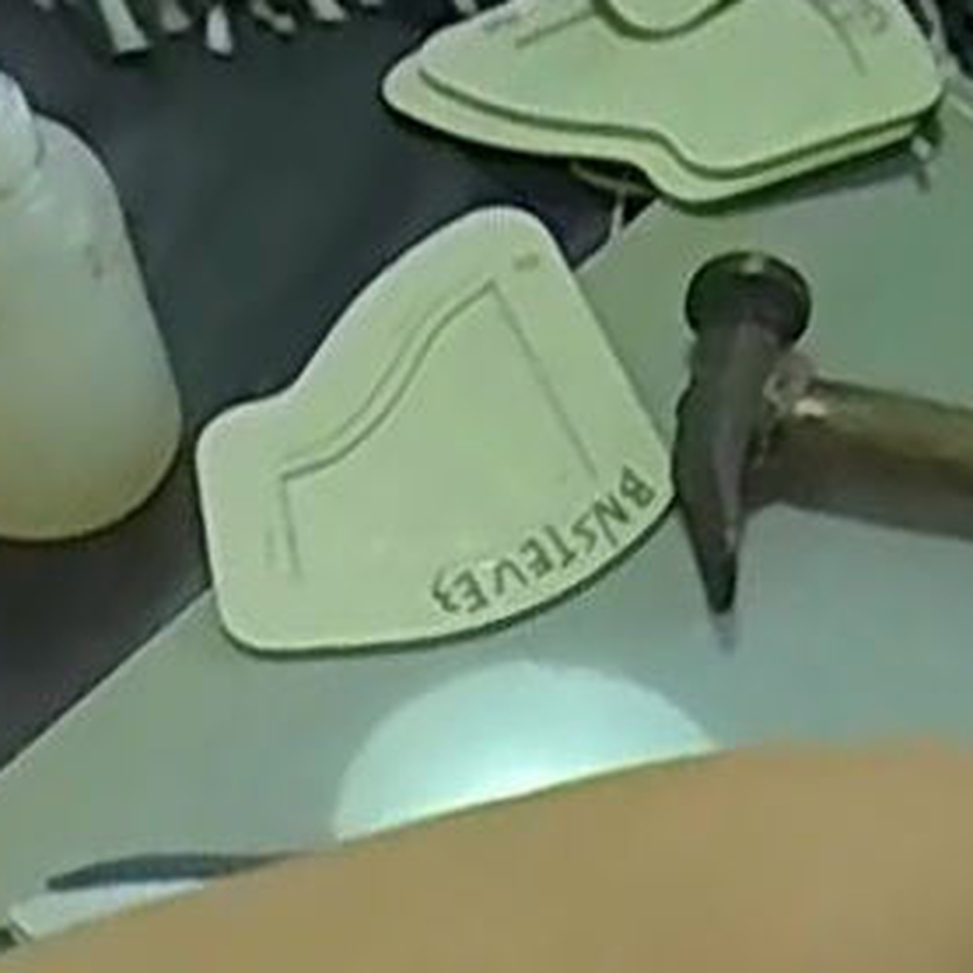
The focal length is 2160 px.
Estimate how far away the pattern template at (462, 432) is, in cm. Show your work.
Opposite edges: (212, 598), (628, 373)
Actual size ≈ 11.6 cm
Size in pixels = √((628 − 212)² + (598 − 373)²) = 473 px
Distance = focal length × actual size ÷ size in pixels = 2160 × 11.6 ÷ 473 = 53.0 cm
